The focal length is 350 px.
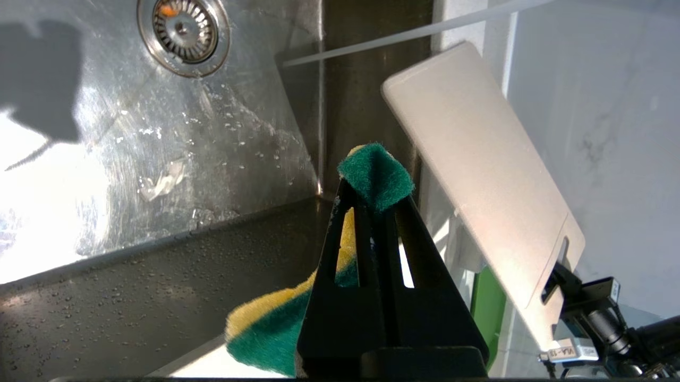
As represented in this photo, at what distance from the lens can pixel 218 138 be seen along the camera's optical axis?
1.586 feet

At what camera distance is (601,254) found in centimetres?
56.8

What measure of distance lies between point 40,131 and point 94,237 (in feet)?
0.399

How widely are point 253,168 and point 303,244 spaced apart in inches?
5.70

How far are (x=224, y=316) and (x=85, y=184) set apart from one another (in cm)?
21.3

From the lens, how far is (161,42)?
1.353 ft

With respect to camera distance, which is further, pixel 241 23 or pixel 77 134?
pixel 241 23

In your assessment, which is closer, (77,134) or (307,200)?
(77,134)

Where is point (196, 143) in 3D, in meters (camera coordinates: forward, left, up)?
(0.461, 0.189, 0.069)

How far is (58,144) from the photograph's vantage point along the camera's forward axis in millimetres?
351

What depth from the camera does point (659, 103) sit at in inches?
18.91

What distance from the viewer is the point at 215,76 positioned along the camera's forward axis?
470 millimetres

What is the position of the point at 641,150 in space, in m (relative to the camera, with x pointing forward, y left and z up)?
(0.505, -0.445, 0.066)

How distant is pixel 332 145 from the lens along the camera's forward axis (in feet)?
2.009

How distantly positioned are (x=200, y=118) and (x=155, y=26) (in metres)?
0.115

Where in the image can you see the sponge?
[377,175]

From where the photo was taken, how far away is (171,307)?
0.334 metres

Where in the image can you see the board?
[478,159]

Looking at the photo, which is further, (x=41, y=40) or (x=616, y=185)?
(x=616, y=185)
